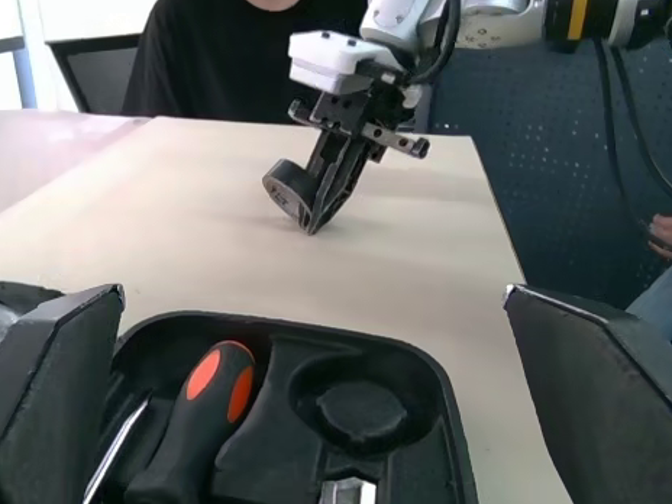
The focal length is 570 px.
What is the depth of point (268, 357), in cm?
26.3
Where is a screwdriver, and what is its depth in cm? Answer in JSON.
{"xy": [213, 400], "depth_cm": 21.9}
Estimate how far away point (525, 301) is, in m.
0.10
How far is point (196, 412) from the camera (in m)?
0.21
